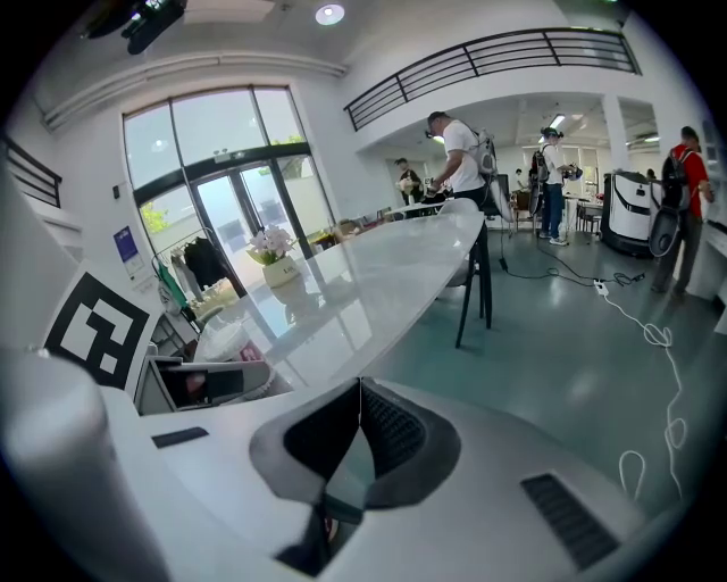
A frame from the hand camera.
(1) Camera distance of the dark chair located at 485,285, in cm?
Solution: The dark chair located at 485,285 sits about 82.7 centimetres away.
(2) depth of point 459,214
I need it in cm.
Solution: Looks like 77.5 centimetres.
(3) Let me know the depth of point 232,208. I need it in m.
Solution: Roughly 2.379 metres from the viewpoint.
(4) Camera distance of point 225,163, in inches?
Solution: Approximately 79.8 inches.
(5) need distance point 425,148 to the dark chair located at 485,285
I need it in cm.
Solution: My estimate is 582.4 centimetres.
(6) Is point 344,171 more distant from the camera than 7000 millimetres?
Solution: No.
